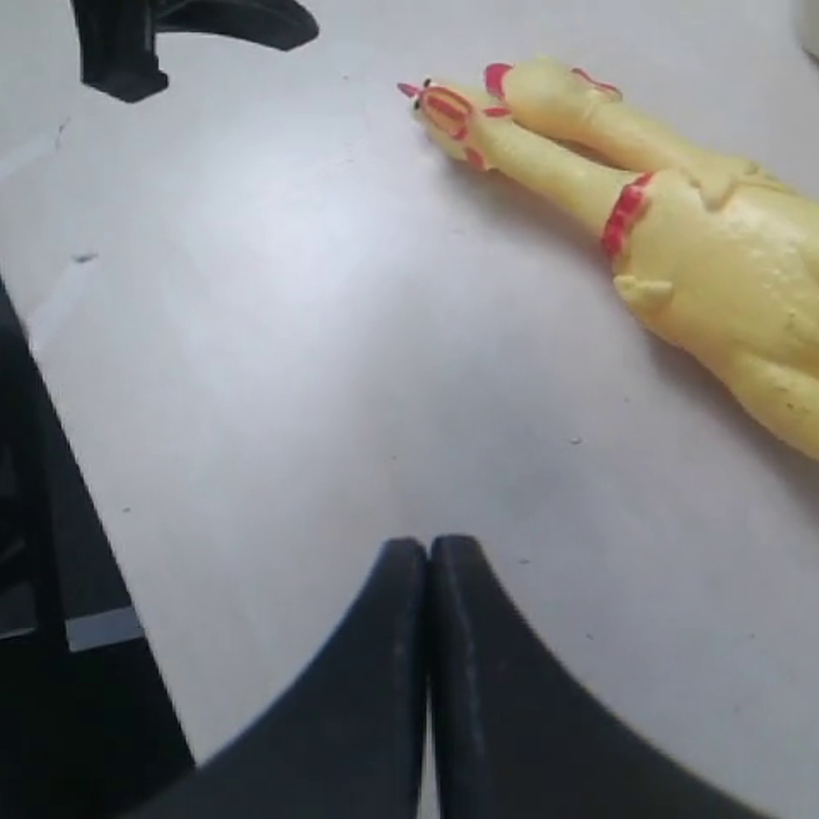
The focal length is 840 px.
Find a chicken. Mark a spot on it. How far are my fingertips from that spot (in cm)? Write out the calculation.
Where the fingertips would meet: pixel (425, 596), depth ≈ 12.0 cm
Chicken: pixel (790, 294), depth ≈ 32.5 cm
Forward = object depth - fingertip depth = 32.5 - 12.0 = 20.5 cm
Right of the fingertips ≈ 14.0 cm
Down from the fingertips ≈ -6.2 cm
Distance = sqrt(forward^2 + right^2 + down^2) = sqrt(20.5^2 + 14.0^2 + (-6.2)^2) = 25.6 cm
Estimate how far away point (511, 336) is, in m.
0.420
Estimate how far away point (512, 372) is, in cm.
41.2
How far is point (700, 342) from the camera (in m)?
0.359
